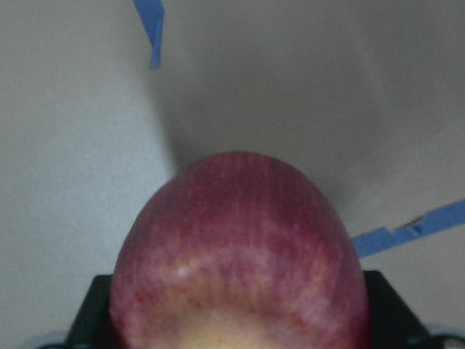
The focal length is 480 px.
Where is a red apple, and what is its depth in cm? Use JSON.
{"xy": [237, 272], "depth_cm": 11.1}
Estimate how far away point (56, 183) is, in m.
0.20
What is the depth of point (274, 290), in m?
0.11
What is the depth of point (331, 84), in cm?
18.2
